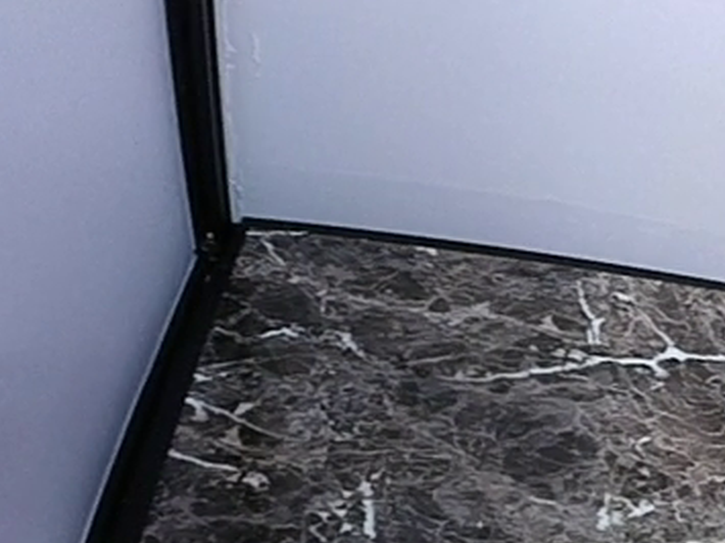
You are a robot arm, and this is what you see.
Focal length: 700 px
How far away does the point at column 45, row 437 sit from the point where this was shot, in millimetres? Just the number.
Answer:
337
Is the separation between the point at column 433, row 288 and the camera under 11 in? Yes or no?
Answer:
No
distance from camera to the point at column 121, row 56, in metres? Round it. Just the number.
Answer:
0.41
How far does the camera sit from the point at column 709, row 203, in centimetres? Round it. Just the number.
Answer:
55
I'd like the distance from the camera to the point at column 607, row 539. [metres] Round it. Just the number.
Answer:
0.39
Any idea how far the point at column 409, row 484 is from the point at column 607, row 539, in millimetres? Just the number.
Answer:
129
